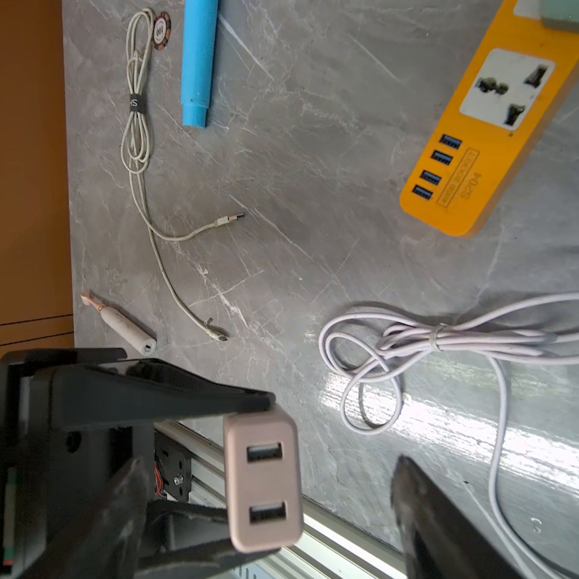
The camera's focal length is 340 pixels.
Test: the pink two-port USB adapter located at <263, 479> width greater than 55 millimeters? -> No.
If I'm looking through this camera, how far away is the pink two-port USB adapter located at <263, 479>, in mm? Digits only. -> 118
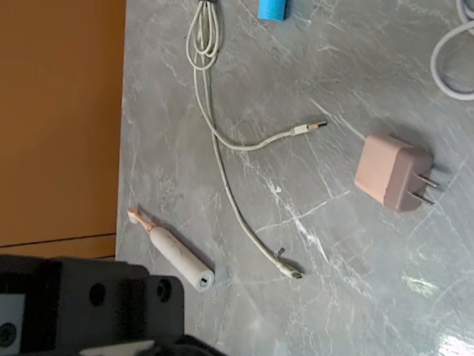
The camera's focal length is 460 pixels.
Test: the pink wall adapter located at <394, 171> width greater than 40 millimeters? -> Yes.
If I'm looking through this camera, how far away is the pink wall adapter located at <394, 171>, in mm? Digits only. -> 316
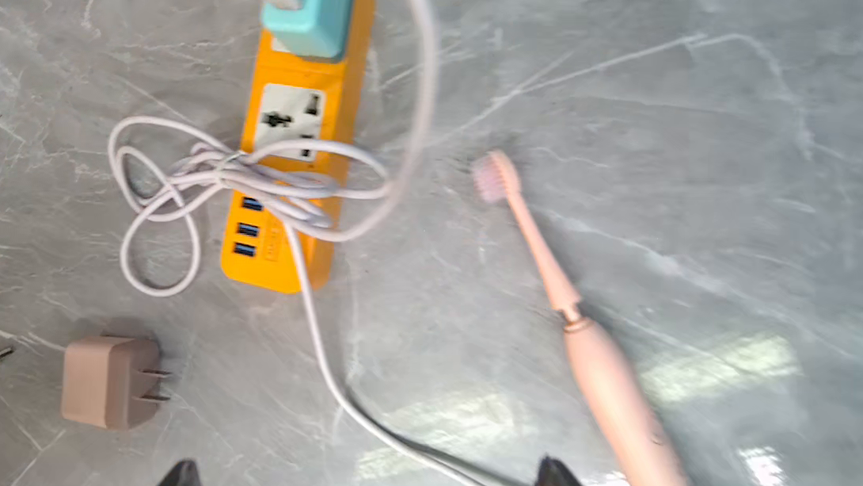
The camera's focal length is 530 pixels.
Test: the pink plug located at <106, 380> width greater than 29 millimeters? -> Yes.
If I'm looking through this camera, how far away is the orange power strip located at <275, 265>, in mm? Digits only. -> 264
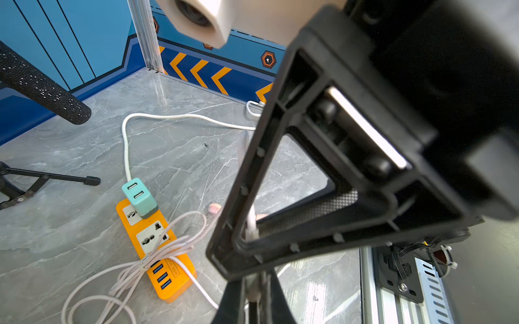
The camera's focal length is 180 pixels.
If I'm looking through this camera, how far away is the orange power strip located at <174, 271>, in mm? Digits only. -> 243
